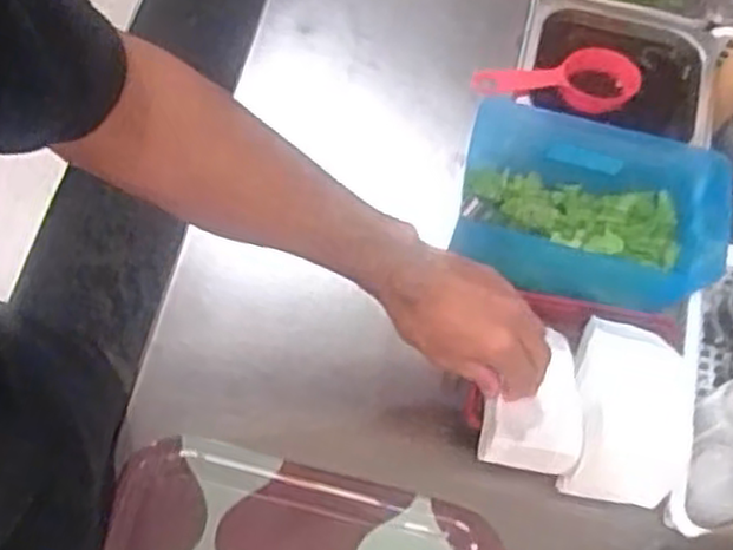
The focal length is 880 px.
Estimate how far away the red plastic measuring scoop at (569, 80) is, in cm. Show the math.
Edges: (478, 72), (637, 93)
True span ≈ 14.5 cm
Apparent span = √((637 − 478)² + (93 − 72)²) = 160 px
Depth = focal length × true span ÷ apparent span = 880 × 14.5 ÷ 160 = 79.8 cm
